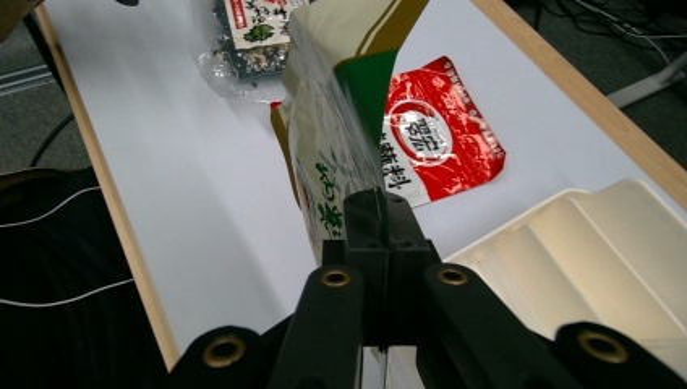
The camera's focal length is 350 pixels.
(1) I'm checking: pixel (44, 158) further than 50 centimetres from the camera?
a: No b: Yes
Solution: b
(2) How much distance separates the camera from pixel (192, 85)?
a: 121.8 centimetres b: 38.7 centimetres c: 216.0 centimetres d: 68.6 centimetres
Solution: b
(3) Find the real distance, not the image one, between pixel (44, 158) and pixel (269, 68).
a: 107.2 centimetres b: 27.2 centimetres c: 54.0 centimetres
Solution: a
